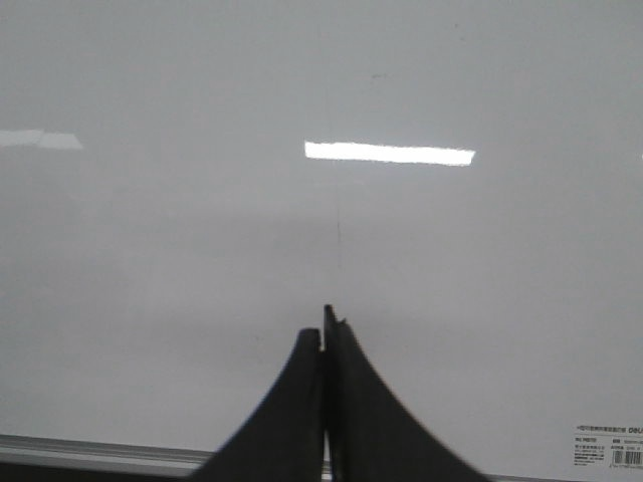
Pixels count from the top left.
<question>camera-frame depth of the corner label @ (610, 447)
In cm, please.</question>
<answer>31.2 centimeters.</answer>
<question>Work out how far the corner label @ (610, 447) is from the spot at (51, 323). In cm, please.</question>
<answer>36.7 centimeters.</answer>
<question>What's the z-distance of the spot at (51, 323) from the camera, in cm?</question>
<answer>32.9 centimeters.</answer>
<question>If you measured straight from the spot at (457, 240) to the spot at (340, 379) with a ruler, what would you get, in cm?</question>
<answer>23.4 centimeters.</answer>
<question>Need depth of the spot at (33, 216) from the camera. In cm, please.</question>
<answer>32.2 centimeters.</answer>
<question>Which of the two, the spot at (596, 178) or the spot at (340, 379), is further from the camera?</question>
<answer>The spot at (596, 178).</answer>
